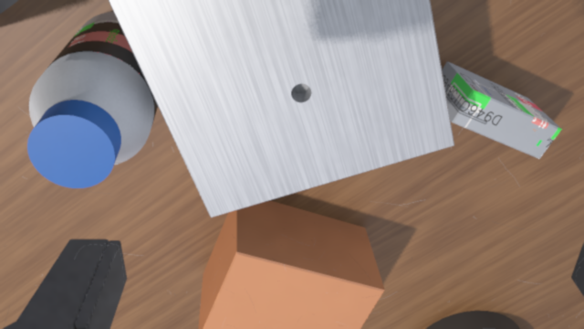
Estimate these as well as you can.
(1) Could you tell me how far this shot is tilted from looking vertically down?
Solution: 31 deg
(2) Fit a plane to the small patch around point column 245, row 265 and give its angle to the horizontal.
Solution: 0 deg
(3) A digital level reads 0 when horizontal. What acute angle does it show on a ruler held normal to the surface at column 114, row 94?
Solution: 29 deg
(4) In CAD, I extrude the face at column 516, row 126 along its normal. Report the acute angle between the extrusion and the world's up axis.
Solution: 0 deg
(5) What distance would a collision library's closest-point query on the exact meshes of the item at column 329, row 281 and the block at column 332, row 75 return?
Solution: 36 mm
